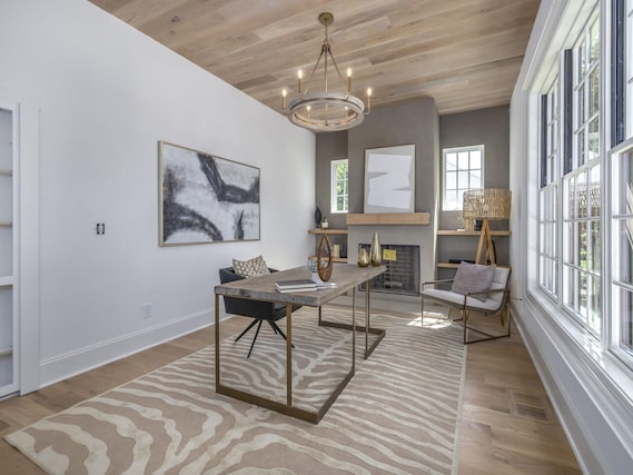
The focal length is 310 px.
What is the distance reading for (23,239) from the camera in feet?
6.80

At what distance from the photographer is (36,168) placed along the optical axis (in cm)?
211

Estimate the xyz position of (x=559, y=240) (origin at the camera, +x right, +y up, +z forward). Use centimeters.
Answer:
(171, -2, 218)

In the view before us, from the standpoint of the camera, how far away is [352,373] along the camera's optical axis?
2277mm

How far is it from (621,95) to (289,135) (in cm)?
414

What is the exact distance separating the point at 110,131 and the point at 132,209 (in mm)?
646

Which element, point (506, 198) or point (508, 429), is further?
point (506, 198)

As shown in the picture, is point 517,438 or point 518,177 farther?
point 518,177

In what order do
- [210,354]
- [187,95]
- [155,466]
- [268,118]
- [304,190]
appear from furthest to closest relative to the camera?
[304,190] → [268,118] → [187,95] → [210,354] → [155,466]

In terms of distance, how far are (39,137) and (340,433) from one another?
8.79ft

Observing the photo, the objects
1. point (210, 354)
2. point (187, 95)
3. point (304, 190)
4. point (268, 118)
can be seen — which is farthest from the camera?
point (304, 190)

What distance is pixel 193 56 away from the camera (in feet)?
10.4

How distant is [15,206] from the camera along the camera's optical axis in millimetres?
2038

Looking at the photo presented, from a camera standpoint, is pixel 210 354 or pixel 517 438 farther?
pixel 210 354

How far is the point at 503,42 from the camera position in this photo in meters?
2.86

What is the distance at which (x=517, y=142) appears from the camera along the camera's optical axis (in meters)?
3.26

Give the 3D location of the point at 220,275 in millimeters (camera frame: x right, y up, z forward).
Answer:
(-888, -352, 2927)

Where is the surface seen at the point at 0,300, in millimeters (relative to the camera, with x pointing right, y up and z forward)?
(-2029, -408, 2047)

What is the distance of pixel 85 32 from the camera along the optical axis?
239 centimetres

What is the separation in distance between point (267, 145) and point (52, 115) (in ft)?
8.31

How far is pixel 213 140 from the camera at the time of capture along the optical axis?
354 centimetres

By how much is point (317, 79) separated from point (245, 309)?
2.70 m

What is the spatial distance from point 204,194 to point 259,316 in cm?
157
